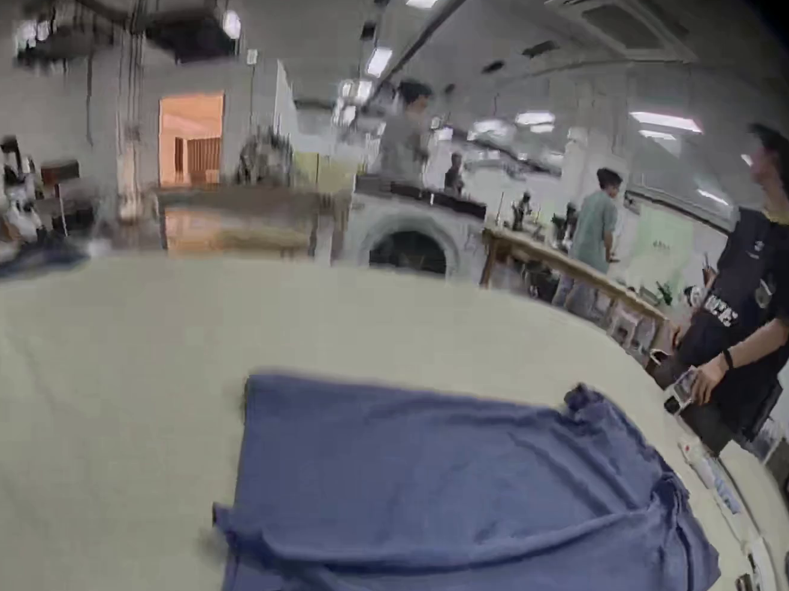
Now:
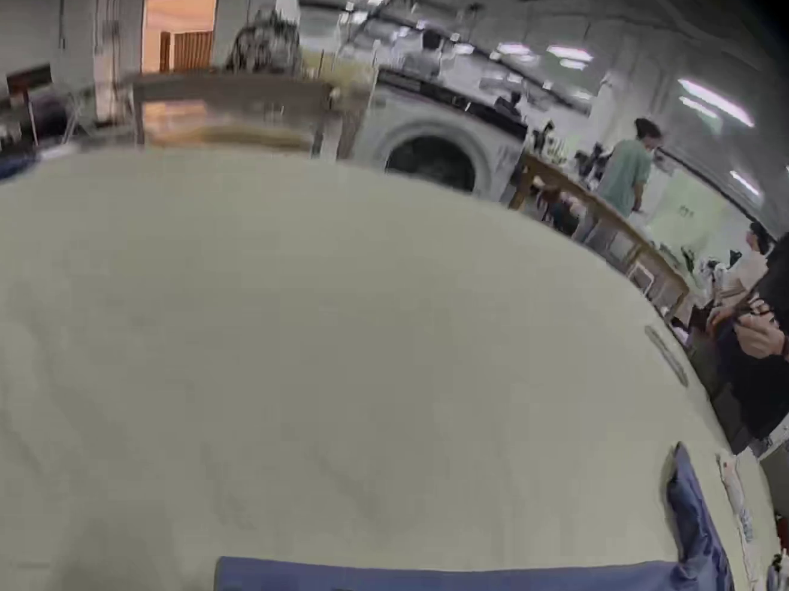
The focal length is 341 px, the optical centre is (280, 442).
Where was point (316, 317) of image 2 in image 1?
[301, 364]
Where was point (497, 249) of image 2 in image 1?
[447, 316]
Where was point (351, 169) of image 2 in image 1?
[342, 268]
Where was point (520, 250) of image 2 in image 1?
[470, 314]
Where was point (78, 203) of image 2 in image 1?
[136, 292]
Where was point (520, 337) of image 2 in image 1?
[452, 370]
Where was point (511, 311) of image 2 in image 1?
[448, 355]
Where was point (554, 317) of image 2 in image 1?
[489, 356]
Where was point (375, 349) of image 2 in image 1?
[339, 380]
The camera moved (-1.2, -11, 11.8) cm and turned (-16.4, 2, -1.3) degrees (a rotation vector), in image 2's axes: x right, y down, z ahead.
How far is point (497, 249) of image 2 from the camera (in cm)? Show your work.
In image 1: (447, 316)
Lens distortion: too large to triangulate
Depth by eye ≈ 39.7 cm
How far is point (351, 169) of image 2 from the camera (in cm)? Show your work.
In image 1: (342, 268)
Lens distortion: too large to triangulate
Depth by eye ≈ 50.0 cm
